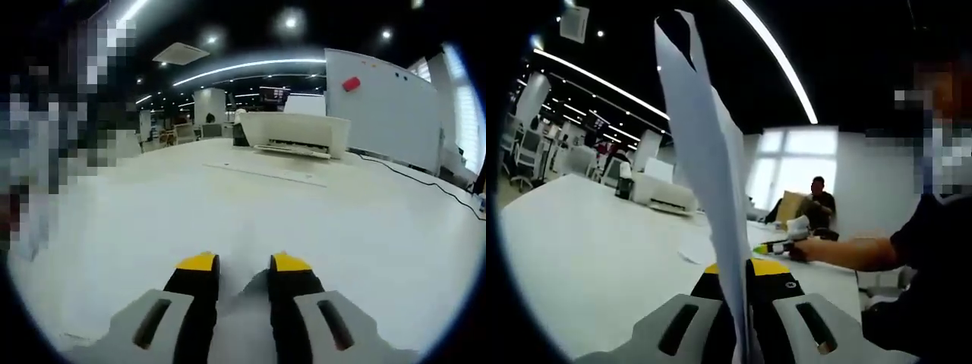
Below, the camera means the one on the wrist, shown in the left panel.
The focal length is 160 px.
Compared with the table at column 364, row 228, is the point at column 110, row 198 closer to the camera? No.
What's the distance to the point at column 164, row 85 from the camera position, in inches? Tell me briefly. The distance from the camera to the point at column 164, row 85 is 151.3 in.
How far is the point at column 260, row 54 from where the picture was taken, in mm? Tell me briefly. From the viewpoint of this photo, the point at column 260, row 54 is 2869 mm away.
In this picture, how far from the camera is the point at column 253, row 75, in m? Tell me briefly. The point at column 253, row 75 has a depth from the camera of 4.378 m.
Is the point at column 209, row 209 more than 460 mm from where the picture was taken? No.
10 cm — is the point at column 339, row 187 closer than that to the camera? No.
